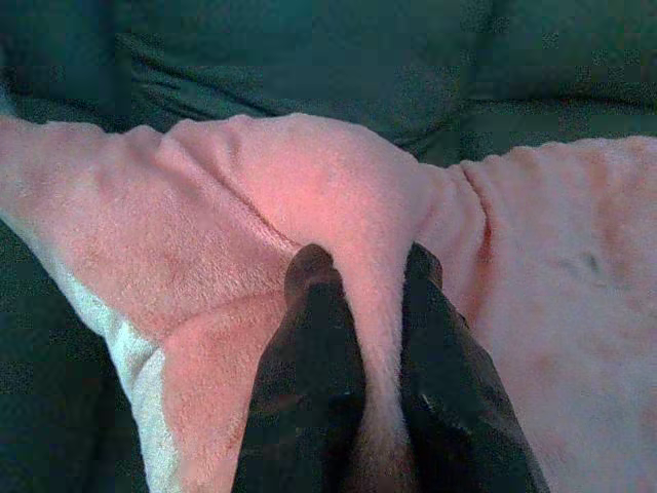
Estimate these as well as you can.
Looking at the spot at 133,51 and the spot at 466,48, the camera sits closer to the spot at 133,51.
The camera's distance to the spot at 153,317 comes out to 4.3 inches.
In the real scene, the spot at 466,48 and the spot at 86,186 are separated by 22.0 inches, point to point.
Measured from the camera, the spot at 213,291 is 4.3 inches away.
Going straight from the spot at 363,116 to the spot at 133,51 covers 10.5 inches.
